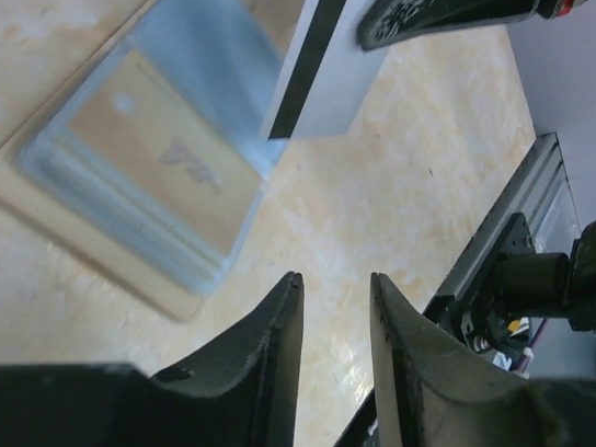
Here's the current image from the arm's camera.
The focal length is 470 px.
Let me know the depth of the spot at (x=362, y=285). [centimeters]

32.1 centimeters

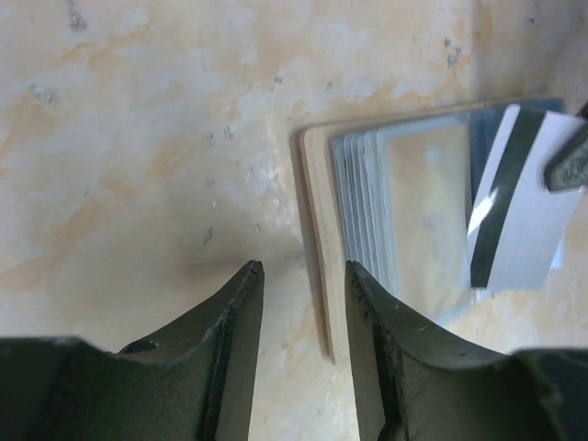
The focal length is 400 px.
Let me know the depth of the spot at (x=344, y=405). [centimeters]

18.6 centimeters

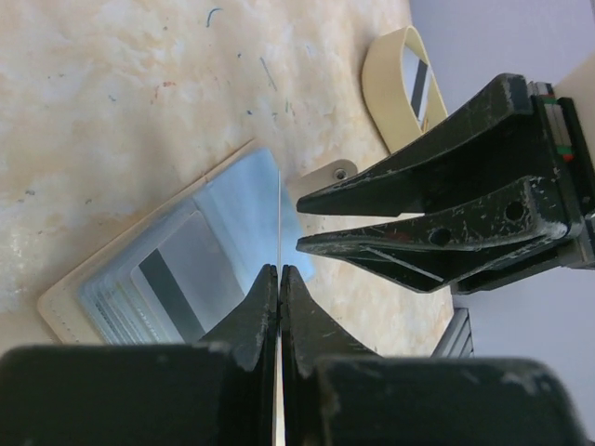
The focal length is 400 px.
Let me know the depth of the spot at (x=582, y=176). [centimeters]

15.3 centimeters

